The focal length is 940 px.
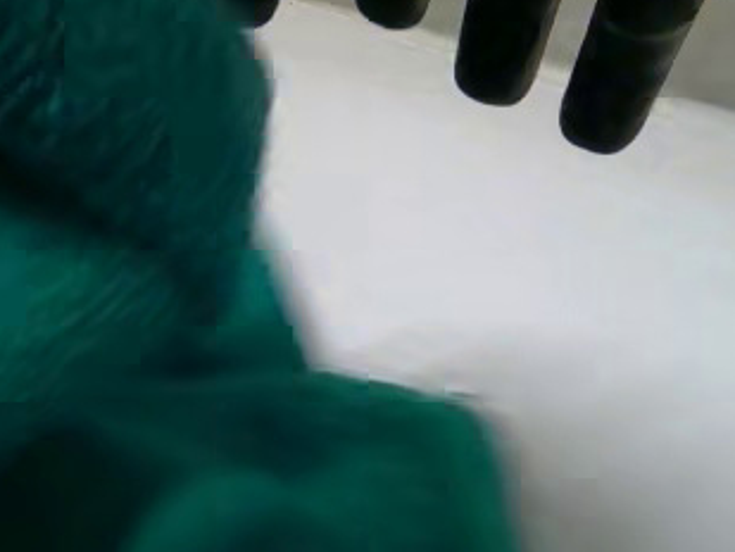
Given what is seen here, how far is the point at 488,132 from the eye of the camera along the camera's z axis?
1.625ft

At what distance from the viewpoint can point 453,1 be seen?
70.2cm

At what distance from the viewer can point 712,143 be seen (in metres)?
0.530

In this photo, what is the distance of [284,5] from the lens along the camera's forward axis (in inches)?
29.10
